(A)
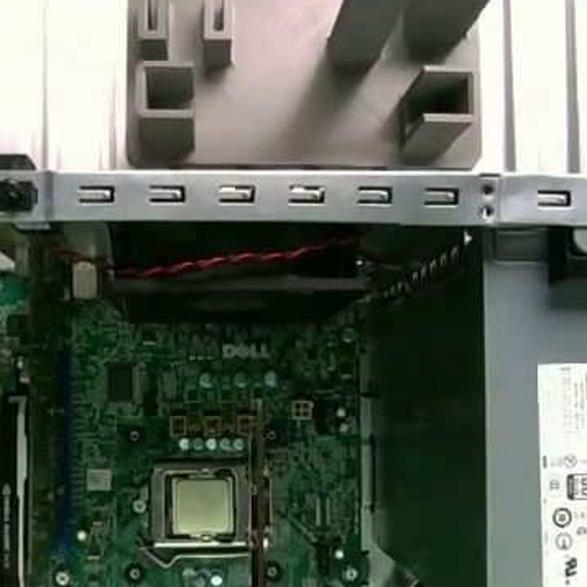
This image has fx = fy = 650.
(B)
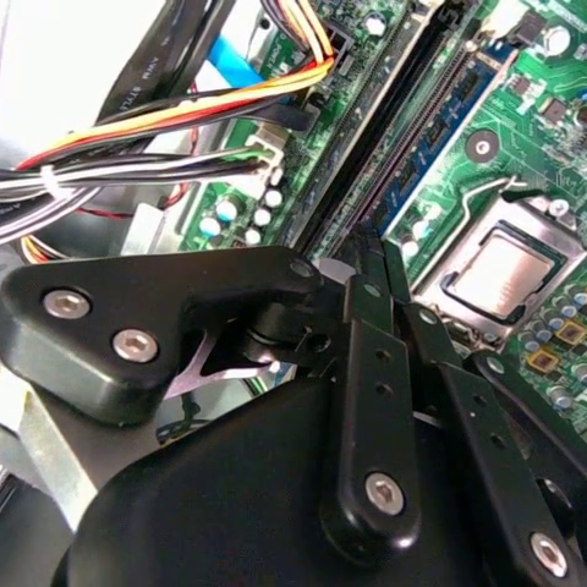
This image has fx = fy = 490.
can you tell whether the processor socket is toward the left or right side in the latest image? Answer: right
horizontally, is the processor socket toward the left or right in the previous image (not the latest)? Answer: left
